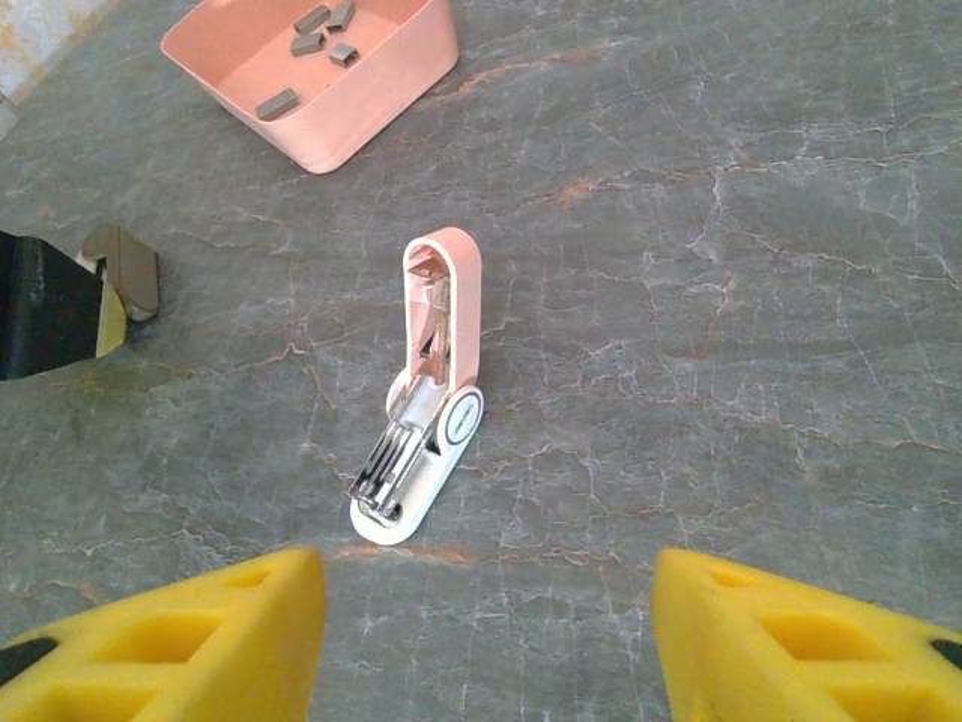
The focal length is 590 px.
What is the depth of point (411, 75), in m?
0.325
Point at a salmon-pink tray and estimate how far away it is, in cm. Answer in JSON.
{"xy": [235, 45], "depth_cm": 41.2}
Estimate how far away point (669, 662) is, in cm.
8.7
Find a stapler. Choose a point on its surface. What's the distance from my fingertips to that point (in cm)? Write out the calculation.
Where the fingertips would meet: pixel (489, 577), depth ≈ 9.3 cm
Stapler: pixel (436, 402), depth ≈ 21.4 cm
Forward = object depth - fingertip depth = 21.4 - 9.3 = 12.1 cm
Right of the fingertips ≈ -1.9 cm
Down from the fingertips ≈ -1.8 cm
Distance = sqrt(forward^2 + right^2 + down^2) = sqrt(12.1^2 + (-1.9)^2 + (-1.8)^2) = 12.4 cm
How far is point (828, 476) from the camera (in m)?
0.183
